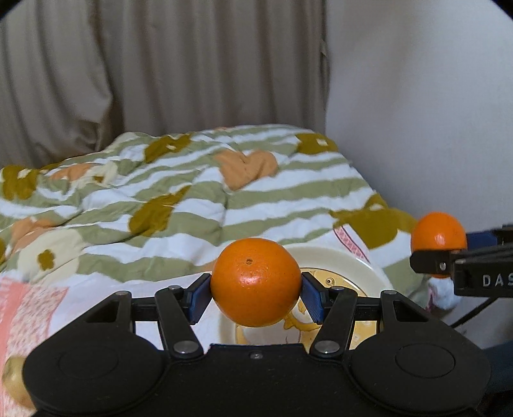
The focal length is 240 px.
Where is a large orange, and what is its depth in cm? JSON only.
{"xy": [255, 281], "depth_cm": 12.5}
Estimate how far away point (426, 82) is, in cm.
50.6
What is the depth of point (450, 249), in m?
0.138
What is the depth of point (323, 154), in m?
0.890
